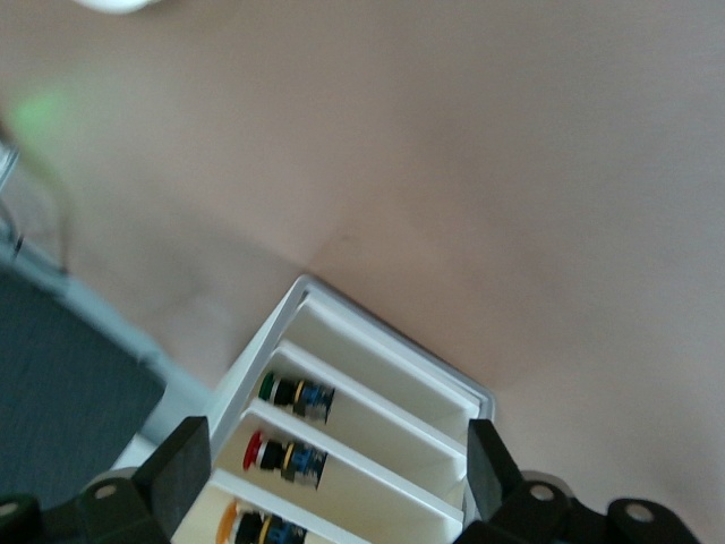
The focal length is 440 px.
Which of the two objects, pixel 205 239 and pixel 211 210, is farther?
pixel 205 239

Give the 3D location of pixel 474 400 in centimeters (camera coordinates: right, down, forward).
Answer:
(13.1, 15.0, 53.1)

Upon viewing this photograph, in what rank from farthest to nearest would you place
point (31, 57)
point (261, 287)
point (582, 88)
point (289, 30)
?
point (261, 287) > point (31, 57) > point (289, 30) > point (582, 88)

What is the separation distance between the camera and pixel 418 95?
316mm

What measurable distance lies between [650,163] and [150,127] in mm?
425

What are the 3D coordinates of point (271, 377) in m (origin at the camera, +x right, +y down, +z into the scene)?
(-0.103, 0.110, 0.479)

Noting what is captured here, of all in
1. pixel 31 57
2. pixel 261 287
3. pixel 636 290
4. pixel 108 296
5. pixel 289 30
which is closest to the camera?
pixel 289 30

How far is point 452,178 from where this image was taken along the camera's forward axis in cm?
35.4

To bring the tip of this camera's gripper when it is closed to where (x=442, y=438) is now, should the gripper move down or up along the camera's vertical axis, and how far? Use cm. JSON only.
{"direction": "down", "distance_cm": 11.4}

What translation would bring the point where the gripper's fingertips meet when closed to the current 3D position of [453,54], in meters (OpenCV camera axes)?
(0.068, -0.209, 0.125)

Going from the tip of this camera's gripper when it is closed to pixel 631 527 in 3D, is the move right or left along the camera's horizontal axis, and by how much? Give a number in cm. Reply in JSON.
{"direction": "right", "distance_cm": 6.6}

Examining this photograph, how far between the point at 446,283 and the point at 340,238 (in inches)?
4.54

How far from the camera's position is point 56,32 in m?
0.377

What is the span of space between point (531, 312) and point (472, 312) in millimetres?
58

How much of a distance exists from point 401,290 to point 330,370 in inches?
4.36

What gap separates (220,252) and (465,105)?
0.334 meters

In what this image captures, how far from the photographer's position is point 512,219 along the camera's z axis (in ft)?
1.188

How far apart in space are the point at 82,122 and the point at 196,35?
7.60 inches

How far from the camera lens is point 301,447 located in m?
0.427

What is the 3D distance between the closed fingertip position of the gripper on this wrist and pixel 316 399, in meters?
0.309

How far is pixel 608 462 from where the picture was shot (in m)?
0.568

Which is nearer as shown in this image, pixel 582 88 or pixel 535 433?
pixel 582 88

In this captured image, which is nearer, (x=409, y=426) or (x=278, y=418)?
(x=278, y=418)

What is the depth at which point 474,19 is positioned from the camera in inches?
10.69

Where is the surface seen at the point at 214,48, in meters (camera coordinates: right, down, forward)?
(-0.118, -0.178, 0.339)

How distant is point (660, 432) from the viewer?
0.492 m

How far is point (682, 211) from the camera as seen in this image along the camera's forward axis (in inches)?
12.28
